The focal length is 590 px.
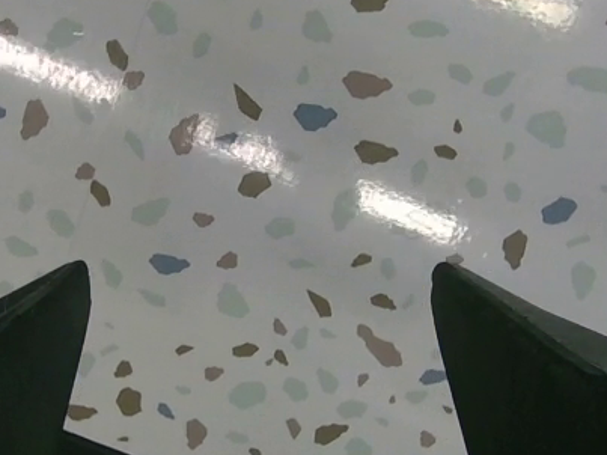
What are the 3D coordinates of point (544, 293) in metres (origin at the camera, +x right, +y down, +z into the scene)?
(0.116, 0.031, 0.295)

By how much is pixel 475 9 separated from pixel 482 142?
57mm

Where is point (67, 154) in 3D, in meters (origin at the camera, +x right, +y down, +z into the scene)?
(-0.113, -0.035, 0.274)

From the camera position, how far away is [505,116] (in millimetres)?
264

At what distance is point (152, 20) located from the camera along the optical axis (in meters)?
0.251

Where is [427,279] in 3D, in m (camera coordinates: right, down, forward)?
(0.060, 0.025, 0.294)

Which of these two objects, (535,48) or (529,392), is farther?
(535,48)

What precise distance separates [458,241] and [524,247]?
0.031m

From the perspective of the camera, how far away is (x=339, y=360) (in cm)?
31.2

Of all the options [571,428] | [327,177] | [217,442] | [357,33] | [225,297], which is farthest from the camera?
[217,442]

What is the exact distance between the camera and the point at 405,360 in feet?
1.019

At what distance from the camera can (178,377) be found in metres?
0.317

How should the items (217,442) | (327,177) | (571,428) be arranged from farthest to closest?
(217,442), (327,177), (571,428)

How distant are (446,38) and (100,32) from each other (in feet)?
0.494

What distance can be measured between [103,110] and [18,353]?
0.601 feet

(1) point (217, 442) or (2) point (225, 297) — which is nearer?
(2) point (225, 297)

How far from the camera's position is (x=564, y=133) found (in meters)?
0.267

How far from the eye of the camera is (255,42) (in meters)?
0.254

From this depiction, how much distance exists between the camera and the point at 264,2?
0.814ft

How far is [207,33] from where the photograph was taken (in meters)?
0.253

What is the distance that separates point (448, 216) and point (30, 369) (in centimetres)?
21.1

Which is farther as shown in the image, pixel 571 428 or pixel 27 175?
pixel 27 175

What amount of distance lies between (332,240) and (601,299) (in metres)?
0.134
